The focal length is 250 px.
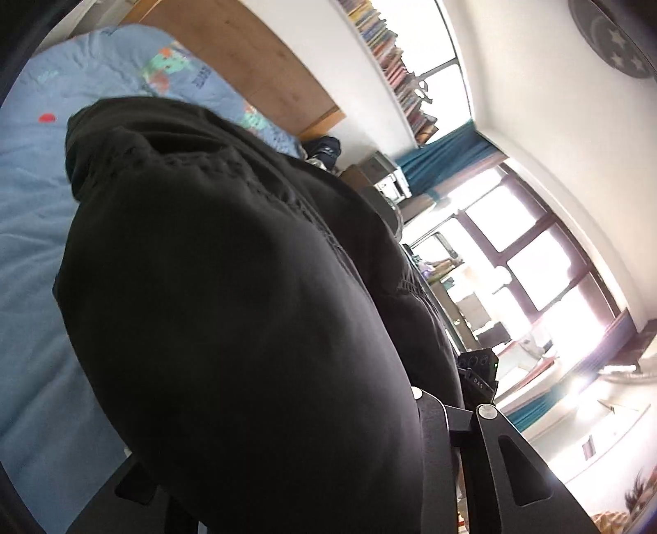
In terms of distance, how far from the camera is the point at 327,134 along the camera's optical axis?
5.573ft

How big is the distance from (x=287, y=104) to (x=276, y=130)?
0.303 meters

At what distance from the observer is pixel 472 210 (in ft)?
7.654

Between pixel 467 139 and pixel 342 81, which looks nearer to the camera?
pixel 342 81

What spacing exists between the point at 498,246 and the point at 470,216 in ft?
1.462

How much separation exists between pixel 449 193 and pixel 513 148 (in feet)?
2.922

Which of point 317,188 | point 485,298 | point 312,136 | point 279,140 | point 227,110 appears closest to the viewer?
point 317,188

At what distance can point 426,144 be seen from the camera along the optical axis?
2086 mm

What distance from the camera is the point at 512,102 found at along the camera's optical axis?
4.393ft

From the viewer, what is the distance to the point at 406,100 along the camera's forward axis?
165.8 cm

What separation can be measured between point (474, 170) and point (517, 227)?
0.725 m

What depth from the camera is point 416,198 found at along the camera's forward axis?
2277mm

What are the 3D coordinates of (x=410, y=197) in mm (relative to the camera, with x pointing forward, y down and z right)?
(2306, -811, 757)

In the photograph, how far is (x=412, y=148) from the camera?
2.108 meters

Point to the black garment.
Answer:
(246, 328)

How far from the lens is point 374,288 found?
0.192 meters

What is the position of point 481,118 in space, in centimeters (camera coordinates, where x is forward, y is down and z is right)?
(193.9, -171.6, 157.8)

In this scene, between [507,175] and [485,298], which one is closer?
[485,298]
